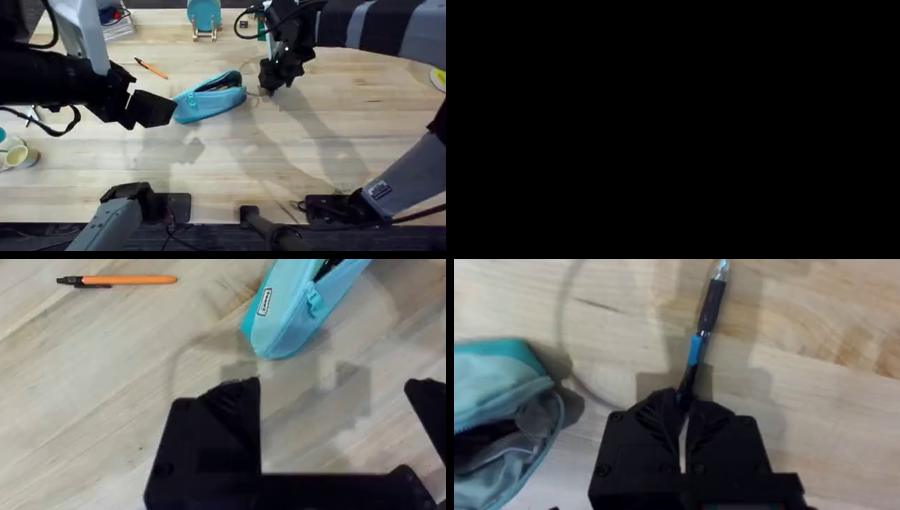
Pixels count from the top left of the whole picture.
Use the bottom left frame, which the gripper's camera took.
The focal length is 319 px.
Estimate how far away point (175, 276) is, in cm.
40.4
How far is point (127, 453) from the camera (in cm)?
40.4
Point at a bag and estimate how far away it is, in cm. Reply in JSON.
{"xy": [321, 276], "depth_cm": 33.6}
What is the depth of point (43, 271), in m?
0.40
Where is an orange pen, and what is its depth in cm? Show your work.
Pixel: (119, 280)
Edge pixels: (57, 282), (176, 281)
Apparent size = √((176 - 57)² + (282 - 281)²) = 119 px
Physical size ≈ 14.8 cm
Distance from the camera = focal length × physical size / apparent size = 319 × 14.8 / 119 = 39.7 cm
